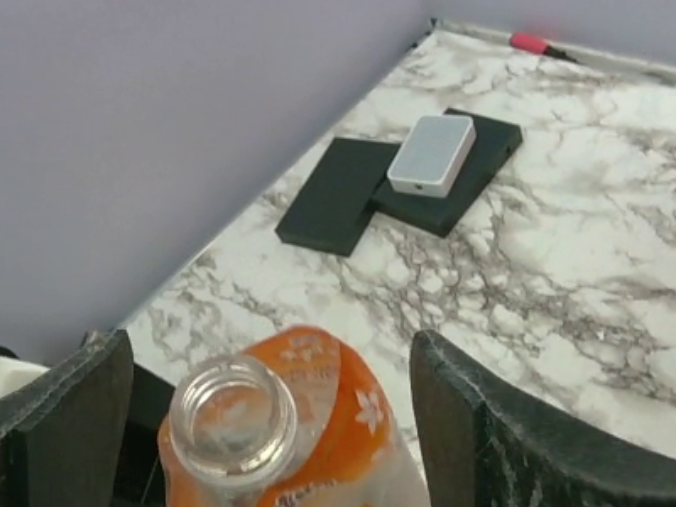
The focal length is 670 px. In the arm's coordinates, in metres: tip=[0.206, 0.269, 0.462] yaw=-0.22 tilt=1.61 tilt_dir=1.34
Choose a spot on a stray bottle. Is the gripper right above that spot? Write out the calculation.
Stray bottle: pixel (291, 467)
Spot straight below the gripper: (323, 418)
Offset right in the picture ≈ -0.009 m
Offset up in the picture ≈ -0.012 m
Picture right, in the arm's axes = (cos(yaw), sin(yaw)) = (cos(-0.22), sin(-0.22)) = (0.976, -0.218)
Picture up, in the arm's axes = (-sin(yaw), cos(yaw)) = (0.218, 0.976)
Move = offset right × picture right + offset up × picture up = -0.009 × (0.976, -0.218) + (-0.012) × (0.218, 0.976) = (-0.011, -0.010) m
Target = tip + move = (0.206, 0.269) + (-0.011, -0.010) = (0.195, 0.259) m
Distance to move = √((-0.011)² + (-0.010)²) = 0.015 m
Lined up (within 0.02 m)? 0.015 < 0.02, so yes
